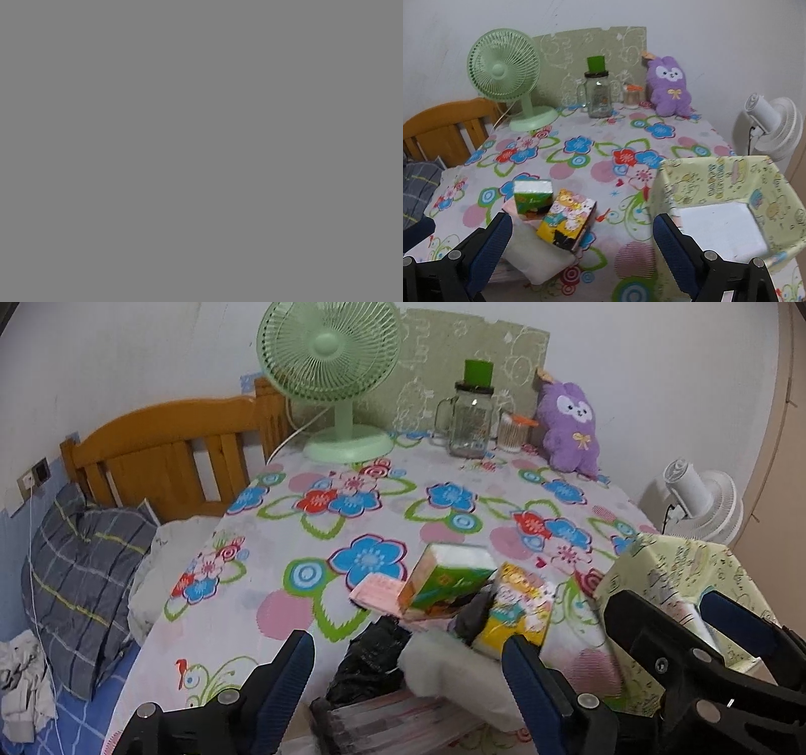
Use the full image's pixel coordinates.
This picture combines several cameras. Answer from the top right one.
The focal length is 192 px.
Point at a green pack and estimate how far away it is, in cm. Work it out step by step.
Pixel: (532, 198)
Opposite edges: (513, 197), (553, 197)
Span in the image = 553 - 513 = 40 px
True span: about 5.3 cm
Depth = focal length * true span / span in the image = 192 * 5.3 / 40 = 25.4 cm
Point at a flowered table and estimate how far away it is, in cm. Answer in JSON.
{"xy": [583, 149], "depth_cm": 44.0}
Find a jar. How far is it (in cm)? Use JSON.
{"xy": [599, 96], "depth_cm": 53.0}
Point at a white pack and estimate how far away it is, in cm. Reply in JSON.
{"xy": [537, 257], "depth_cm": 19.0}
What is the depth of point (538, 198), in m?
0.246
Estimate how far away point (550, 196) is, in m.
0.246
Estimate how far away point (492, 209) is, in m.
0.321
